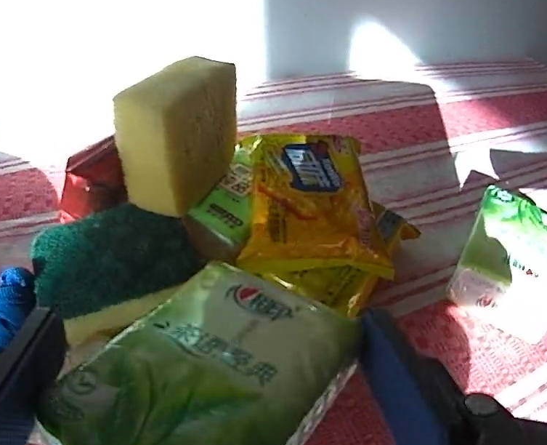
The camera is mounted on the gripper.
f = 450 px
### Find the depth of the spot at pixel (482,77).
0.407 m

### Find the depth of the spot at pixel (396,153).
0.289 m

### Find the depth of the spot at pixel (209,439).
0.080 m

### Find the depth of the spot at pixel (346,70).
0.398 m

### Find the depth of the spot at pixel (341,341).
0.108 m

